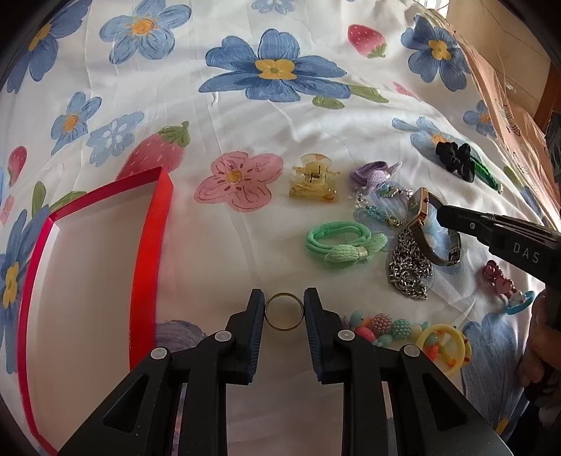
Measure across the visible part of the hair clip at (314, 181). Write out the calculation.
Real span ≈ 3.7 cm
Edges: (312, 199), (318, 153)
Span in the image = √((318 - 312)² + (199 - 153)²) = 46 px
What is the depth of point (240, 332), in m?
0.080
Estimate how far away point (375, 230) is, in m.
0.155
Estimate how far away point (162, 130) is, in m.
0.232
